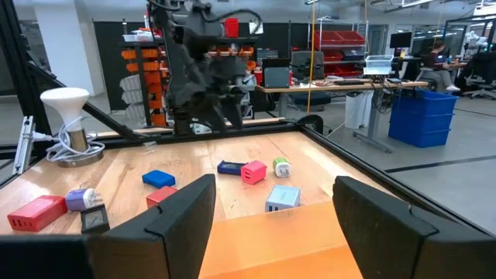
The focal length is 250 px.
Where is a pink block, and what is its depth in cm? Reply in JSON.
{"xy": [253, 169], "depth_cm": 47.6}
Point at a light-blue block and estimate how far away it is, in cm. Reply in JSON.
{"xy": [283, 198], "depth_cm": 38.9}
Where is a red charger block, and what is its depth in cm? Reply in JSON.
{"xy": [40, 212], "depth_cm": 36.8}
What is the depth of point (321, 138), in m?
0.699
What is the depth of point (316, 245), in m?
0.318
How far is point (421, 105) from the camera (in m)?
2.759
